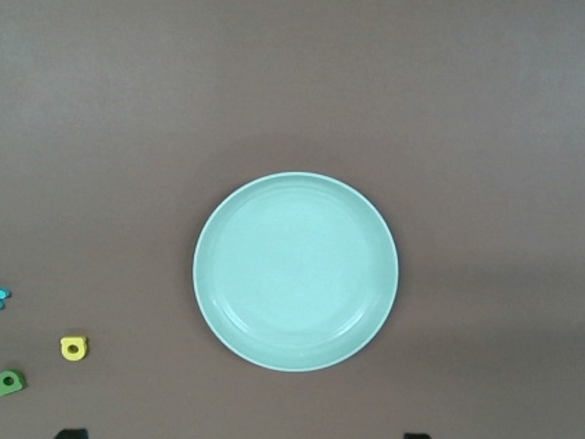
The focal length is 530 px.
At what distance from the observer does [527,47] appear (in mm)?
514

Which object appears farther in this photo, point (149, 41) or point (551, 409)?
point (551, 409)

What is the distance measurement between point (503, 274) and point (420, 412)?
0.555 feet

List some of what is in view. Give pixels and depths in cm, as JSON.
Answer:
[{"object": "green plate", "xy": [295, 273], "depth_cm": 53.4}]

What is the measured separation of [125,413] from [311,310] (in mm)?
231

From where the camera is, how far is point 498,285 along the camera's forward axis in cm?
54.2

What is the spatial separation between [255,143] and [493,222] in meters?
0.249

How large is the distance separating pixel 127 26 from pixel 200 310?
0.283 meters

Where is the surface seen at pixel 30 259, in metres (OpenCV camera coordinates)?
(-0.267, 0.041, 0.535)

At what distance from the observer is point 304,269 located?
533mm

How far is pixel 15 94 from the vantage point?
1.691 ft

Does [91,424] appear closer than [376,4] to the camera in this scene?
No

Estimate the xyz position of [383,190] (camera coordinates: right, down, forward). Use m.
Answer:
(0.089, -0.028, 0.529)

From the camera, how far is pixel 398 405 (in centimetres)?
55.7

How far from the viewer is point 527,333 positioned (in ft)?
1.797

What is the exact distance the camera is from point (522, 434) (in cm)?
56.2

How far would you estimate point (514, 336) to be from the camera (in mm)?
548
